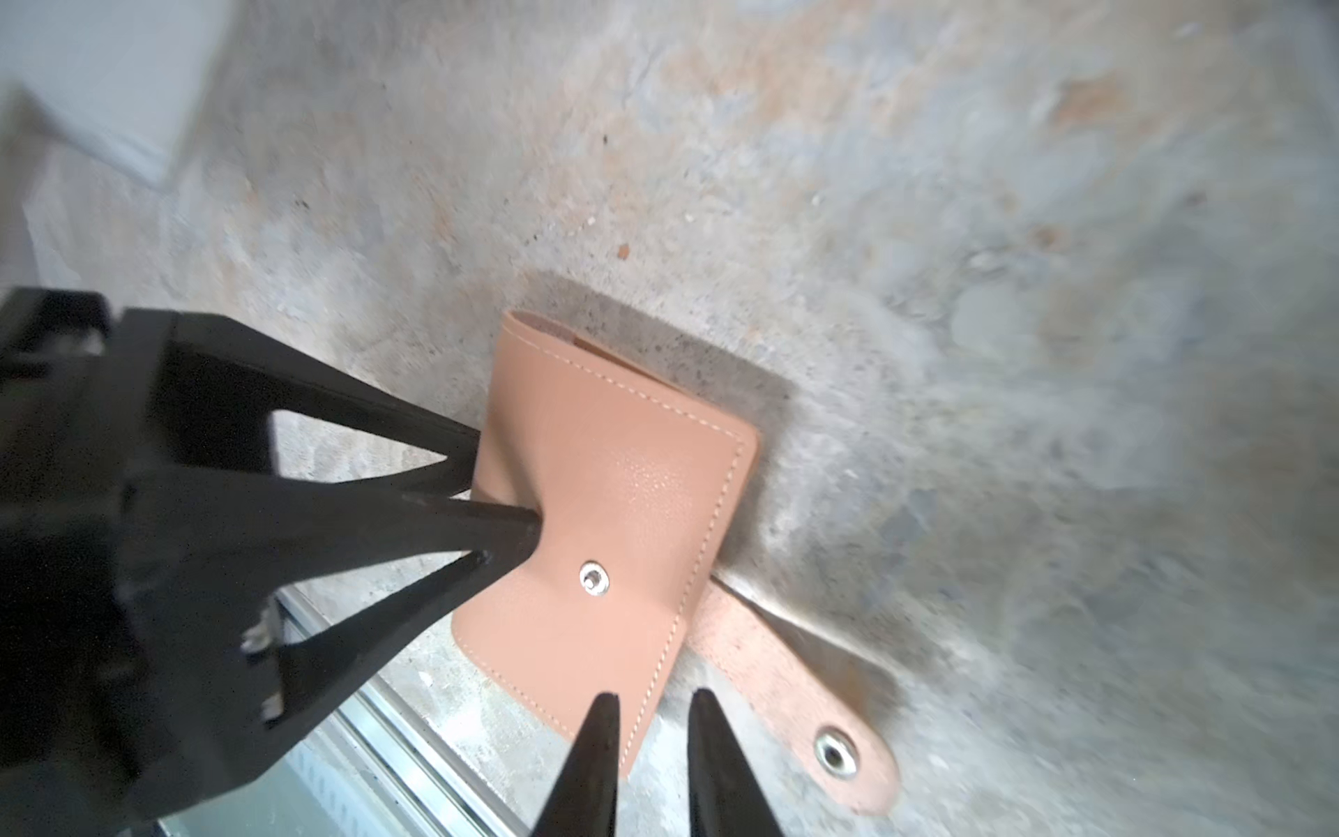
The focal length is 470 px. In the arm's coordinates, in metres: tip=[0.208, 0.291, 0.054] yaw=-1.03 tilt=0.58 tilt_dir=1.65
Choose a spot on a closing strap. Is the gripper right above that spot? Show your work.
Closing strap: at (790, 689)
Going straight down, the gripper lands at: (712, 622)
Offset right in the picture ≈ 0.022 m
Offset up in the picture ≈ -0.011 m
Picture right, in the arm's axes = (cos(yaw), sin(yaw)) = (cos(-1.03), sin(-1.03)) = (0.515, -0.857)
Picture up, in the arm's axes = (-sin(yaw), cos(yaw)) = (0.857, 0.515)
Move = offset right · picture right + offset up · picture up = 0.022 · (0.515, -0.857) + (-0.011) · (0.857, 0.515) = (0.002, -0.025) m
New position = tip + move = (0.208, 0.291) + (0.002, -0.025) = (0.210, 0.266) m
Distance to move = √(0.002² + (-0.025)²) = 0.025 m
Lined up (within 0.02 m)? 0.025 ≥ 0.02, so no
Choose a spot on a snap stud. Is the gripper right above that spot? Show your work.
Snap stud: at (593, 579)
Going straight down, the gripper lands at: (712, 622)
Offset right in the picture ≈ -0.028 m
Offset up in the picture ≈ 0.012 m
Picture right, in the arm's axes = (cos(yaw), sin(yaw)) = (cos(-1.03), sin(-1.03)) = (0.515, -0.857)
Picture up, in the arm's axes = (-sin(yaw), cos(yaw)) = (0.857, 0.515)
Move = offset right · picture right + offset up · picture up = -0.028 · (0.515, -0.857) + 0.012 · (0.857, 0.515) = (-0.004, 0.030) m
New position = tip + move = (0.208, 0.291) + (-0.004, 0.030) = (0.204, 0.321) m
Distance to move = √((-0.004)² + 0.030²) = 0.030 m
Lined up (within 0.02 m)? 0.030 ≥ 0.02, so no
